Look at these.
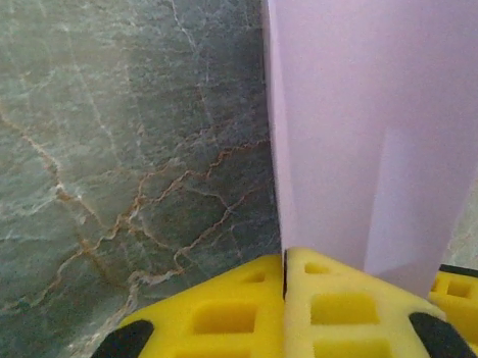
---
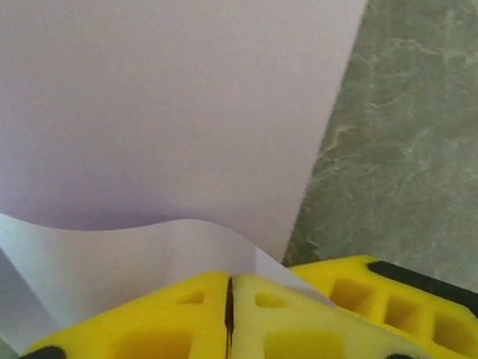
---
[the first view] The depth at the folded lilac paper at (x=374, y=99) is 12.3 cm.
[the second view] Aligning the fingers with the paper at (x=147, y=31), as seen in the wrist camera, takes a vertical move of 4.5 cm up.
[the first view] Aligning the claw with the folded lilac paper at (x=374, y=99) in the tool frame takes 2.5 cm right and 2.5 cm up.
